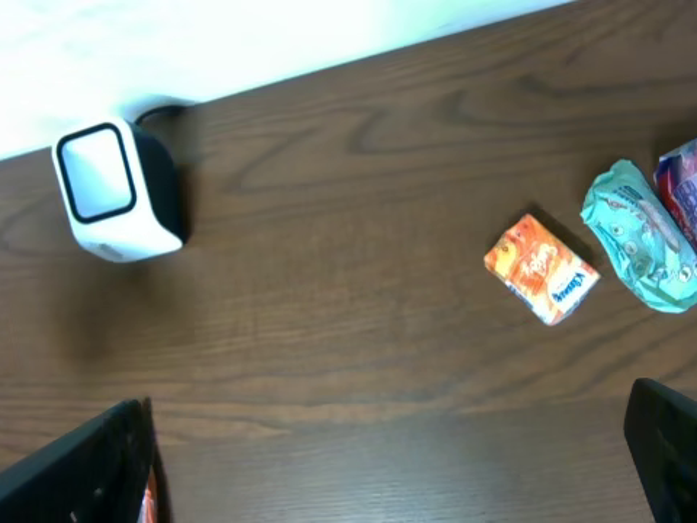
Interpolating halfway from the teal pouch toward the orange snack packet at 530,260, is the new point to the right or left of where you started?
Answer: left
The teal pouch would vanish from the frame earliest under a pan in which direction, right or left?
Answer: left
